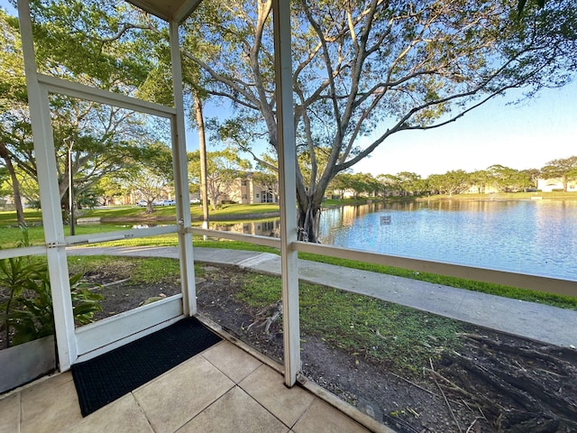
Q: What's the spatial distance between the beige floor tile seen at (x=277, y=394) and the white horizontal support beam seen at (x=446, y=269) (cm)? Reply in plain English.
A: Straight-line distance, the beige floor tile seen at (x=277, y=394) to the white horizontal support beam seen at (x=446, y=269): 102 centimeters.
Q: So how long's the white vertical post seen at (x=181, y=180) (cm)? Answer in a sentence.
A: The span of the white vertical post seen at (x=181, y=180) along its longest direction is 218 centimeters.
Q: Work out how far the beige floor tile seen at (x=277, y=394) is from the camera's viewpoint. Measure in cm. Answer in a sentence.
A: The camera's distance to the beige floor tile seen at (x=277, y=394) comes out to 138 centimeters.
Q: which one is more distant the black doormat or the white vertical post seen at (x=181, y=180)
Answer in a sentence.
A: For the black doormat versus the white vertical post seen at (x=181, y=180), the deeper object is the white vertical post.
Q: Judging from the image, how far is the white vertical post seen at (x=181, y=180) from the black doormat seen at (x=138, y=363) (cm)? Answer in a sentence.
A: The distance from the white vertical post seen at (x=181, y=180) to the black doormat seen at (x=138, y=363) is 120 centimeters.
